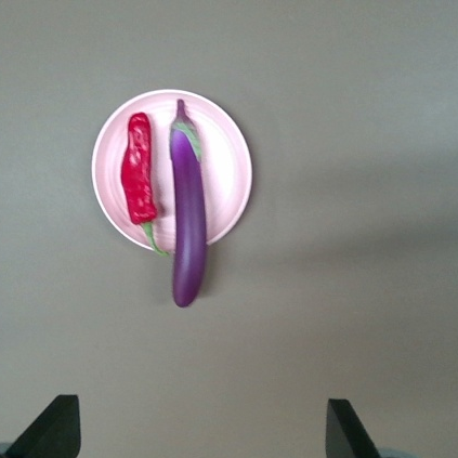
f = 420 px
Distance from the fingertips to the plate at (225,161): sixteen inches.
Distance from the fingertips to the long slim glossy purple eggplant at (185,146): fifteen inches.
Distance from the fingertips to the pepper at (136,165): sixteen inches.
